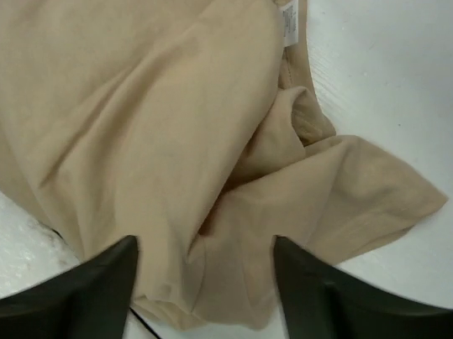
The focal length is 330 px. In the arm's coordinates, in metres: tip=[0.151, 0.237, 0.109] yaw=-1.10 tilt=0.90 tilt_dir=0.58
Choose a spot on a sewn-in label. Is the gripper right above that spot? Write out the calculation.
Sewn-in label: pixel (290, 9)
Going straight down, the gripper lands at: (220, 232)
Error right in the image ~ 0.049 m
Error up in the image ~ 0.157 m
Image right, in the arm's axes = (cos(yaw), sin(yaw)) = (cos(-1.10), sin(-1.10)) = (0.454, -0.891)
Image up, in the arm's axes = (-sin(yaw), cos(yaw)) = (0.891, 0.454)
Move = error right * image right + error up * image up = 0.049 * (0.454, -0.891) + 0.157 * (0.891, 0.454) = (0.162, 0.028) m
New position = tip + move = (0.151, 0.237) + (0.162, 0.028) = (0.313, 0.265) m
Distance to move = sqrt(0.162**2 + 0.028**2) = 0.164 m
Lined up (within 0.02 m)? 0.164 >= 0.02, so no
